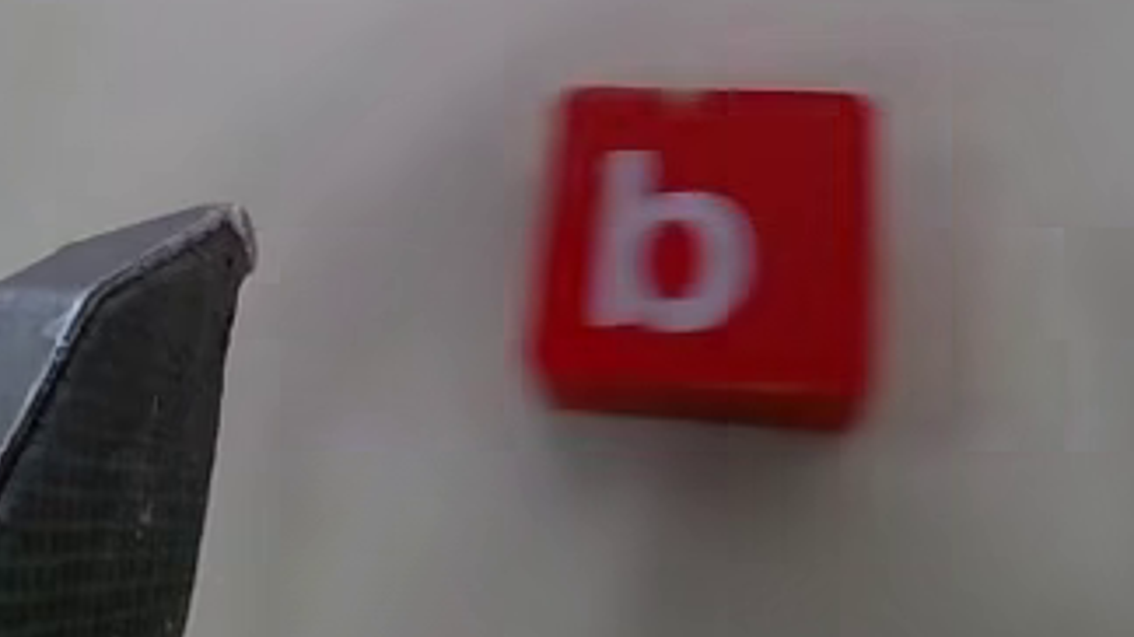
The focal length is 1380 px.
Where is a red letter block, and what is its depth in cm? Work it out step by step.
Pixel: (708, 225)
Endpoints: (541, 254), (870, 260)
Apparent size = sqrt((870 - 541)**2 + (260 - 254)**2) = 329 px
True size ~ 2.8 cm
Distance = focal length * true size / apparent size = 1380 * 2.8 / 329 = 11.7 cm
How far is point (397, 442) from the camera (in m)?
0.120
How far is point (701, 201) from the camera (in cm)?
12.1
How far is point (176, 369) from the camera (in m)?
0.087
